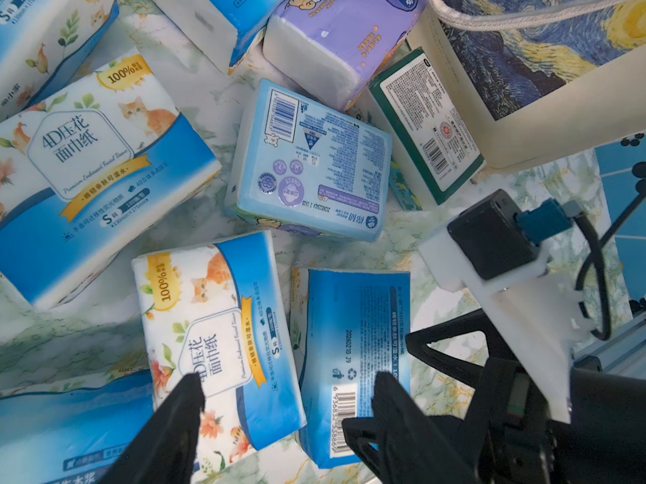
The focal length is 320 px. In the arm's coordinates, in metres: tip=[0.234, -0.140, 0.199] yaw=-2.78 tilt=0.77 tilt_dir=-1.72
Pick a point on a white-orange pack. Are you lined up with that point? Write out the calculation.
White-orange pack: pixel (216, 336)
Going straight down, the gripper lands at: (202, 329)
Error right in the image ≈ 0.009 m
Error up in the image ≈ -0.004 m
Image right, in the arm's axes = (cos(yaw), sin(yaw)) = (cos(-2.78), sin(-2.78)) = (-0.935, -0.354)
Image up, in the arm's axes = (-sin(yaw), cos(yaw)) = (0.354, -0.935)
Move = error right × image right + error up × image up = 0.009 × (-0.935, -0.354) + (-0.004) × (0.354, -0.935) = (-0.010, 0.001) m
Target = tip + move = (0.234, -0.140) + (-0.010, 0.001) = (0.224, -0.139) m
Distance to move = √((-0.010)² + 0.001²) = 0.010 m
Lined up (within 0.02 m)? 0.010 < 0.02, so yes
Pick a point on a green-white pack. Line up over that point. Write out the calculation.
Green-white pack: pixel (427, 127)
Going straight down, the gripper lands at: (202, 329)
Error right in the image ≈ 0.218 m
Error up in the image ≈ 0.170 m
Image right, in the arm's axes = (cos(yaw), sin(yaw)) = (cos(-2.78), sin(-2.78)) = (-0.935, -0.354)
Image up, in the arm's axes = (-sin(yaw), cos(yaw)) = (0.354, -0.935)
Move = error right × image right + error up × image up = 0.218 × (-0.935, -0.354) + 0.170 × (0.354, -0.935) = (-0.144, -0.236) m
Target = tip + move = (0.234, -0.140) + (-0.144, -0.236) = (0.090, -0.376) m
Distance to move = √((-0.144)² + (-0.236)²) = 0.276 m
Already lined up (within 0.02 m)? 0.276 ≥ 0.02, so no
